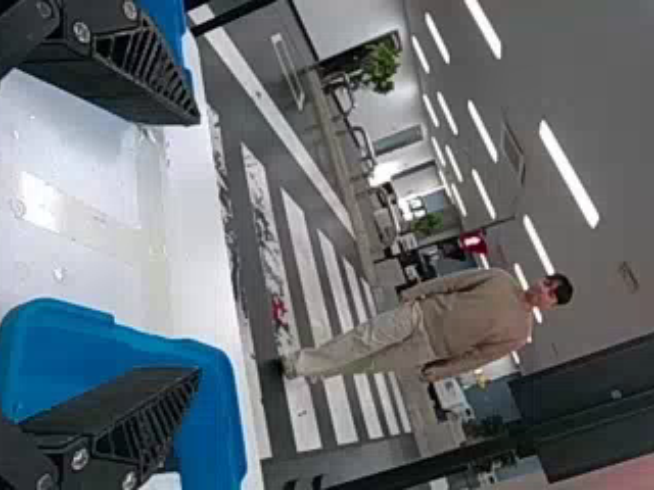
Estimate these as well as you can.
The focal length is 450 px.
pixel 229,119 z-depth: 3.46 m
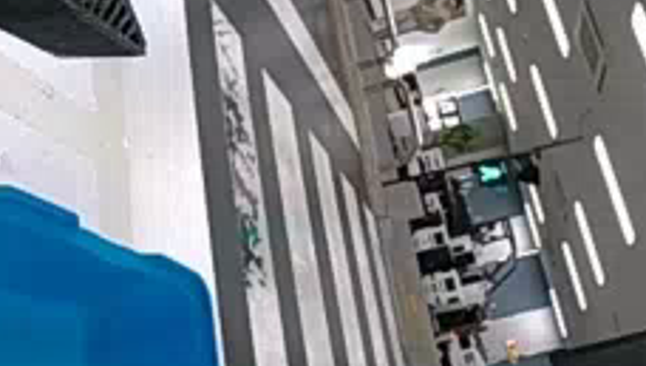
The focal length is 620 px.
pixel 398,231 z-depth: 7.43 m
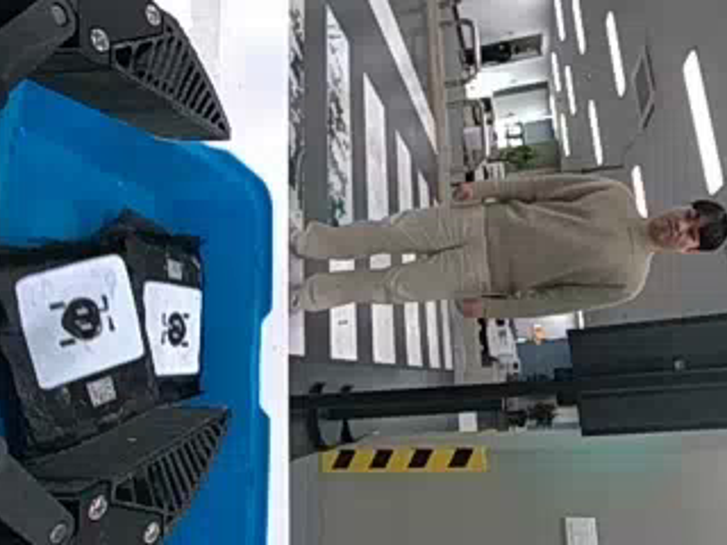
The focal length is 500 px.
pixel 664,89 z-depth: 4.75 m
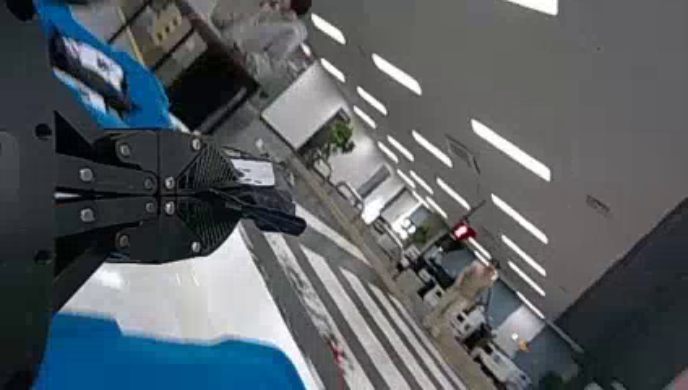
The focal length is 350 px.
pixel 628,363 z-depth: 1.15 m
